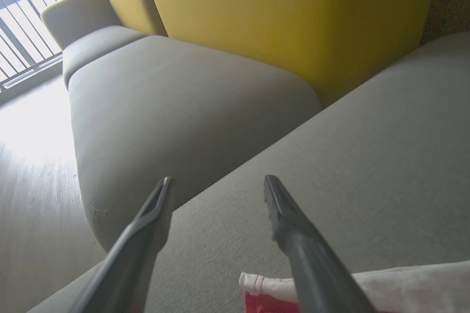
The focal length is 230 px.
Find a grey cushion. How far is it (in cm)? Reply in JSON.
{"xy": [102, 42], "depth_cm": 136.3}
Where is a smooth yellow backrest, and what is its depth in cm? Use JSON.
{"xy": [330, 33], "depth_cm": 44.8}
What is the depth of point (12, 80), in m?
2.374
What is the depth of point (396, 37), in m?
0.467
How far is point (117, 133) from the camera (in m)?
0.523
